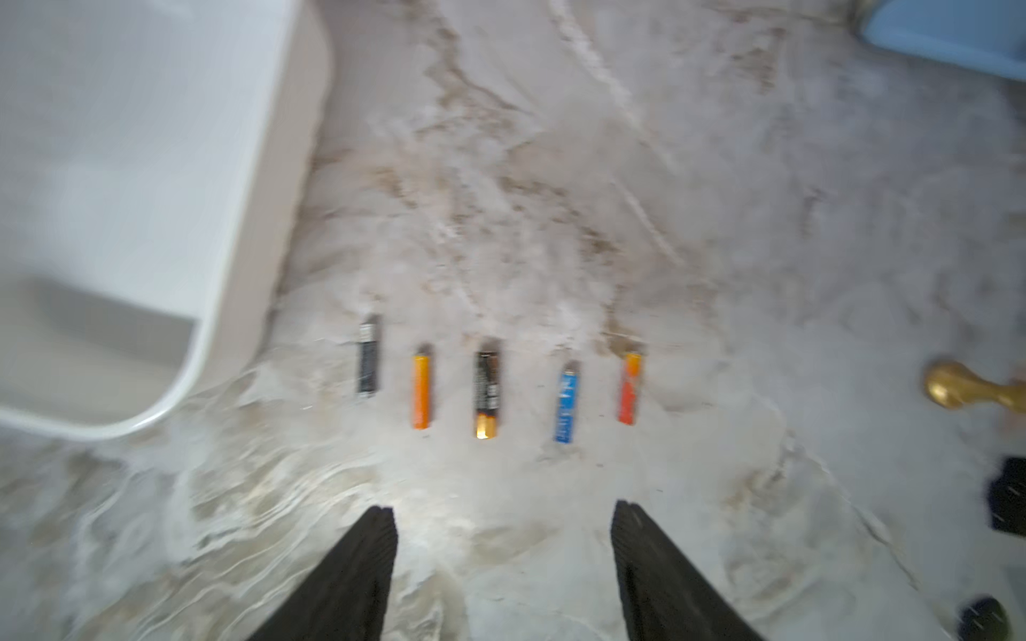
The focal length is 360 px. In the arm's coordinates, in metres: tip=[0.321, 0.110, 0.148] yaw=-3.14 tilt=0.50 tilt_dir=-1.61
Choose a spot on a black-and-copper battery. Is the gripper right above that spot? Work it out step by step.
Black-and-copper battery: pixel (486, 368)
Where the gripper would land: (503, 412)
Error right in the image ~ -0.010 m
Error up in the image ~ 0.027 m
Image right, in the arm's axes = (cos(yaw), sin(yaw)) = (cos(-3.14), sin(-3.14)) = (-1.000, -0.002)
Image up, in the arm's axes = (-sin(yaw), cos(yaw)) = (0.002, -1.000)
Move = error right * image right + error up * image up = -0.010 * (-1.000, -0.002) + 0.027 * (0.002, -1.000) = (0.010, -0.027) m
Goal = tip + move = (0.321, 0.110) + (0.010, -0.027) = (0.331, 0.083) m
Distance to move = sqrt(0.010**2 + (-0.027)**2) = 0.029 m
Lined up (within 0.02 m)? 0.029 >= 0.02, so no
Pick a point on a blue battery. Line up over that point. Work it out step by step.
Blue battery: pixel (568, 381)
Where the gripper would land: (503, 412)
Error right in the image ~ 0.040 m
Error up in the image ~ 0.020 m
Image right, in the arm's axes = (cos(yaw), sin(yaw)) = (cos(-3.14), sin(-3.14)) = (-1.000, -0.002)
Image up, in the arm's axes = (-sin(yaw), cos(yaw)) = (0.002, -1.000)
Move = error right * image right + error up * image up = 0.040 * (-1.000, -0.002) + 0.020 * (0.002, -1.000) = (-0.040, -0.020) m
Goal = tip + move = (0.321, 0.110) + (-0.040, -0.020) = (0.281, 0.090) m
Distance to move = sqrt((-0.040)**2 + (-0.020)**2) = 0.045 m
Lined up before moving (within 0.02 m)? 0.045 >= 0.02, so no
